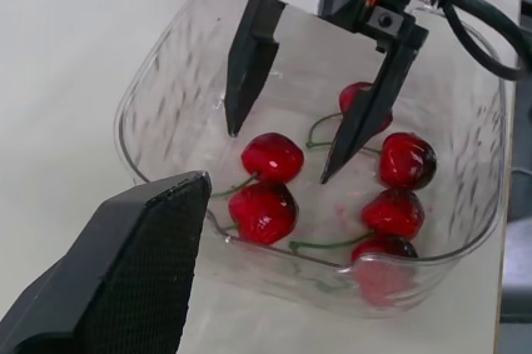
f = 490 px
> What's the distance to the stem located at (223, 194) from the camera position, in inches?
10 inches
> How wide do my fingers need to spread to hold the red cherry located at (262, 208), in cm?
3 centimetres
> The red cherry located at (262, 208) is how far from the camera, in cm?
23 centimetres
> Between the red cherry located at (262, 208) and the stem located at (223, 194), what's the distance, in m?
0.03 metres
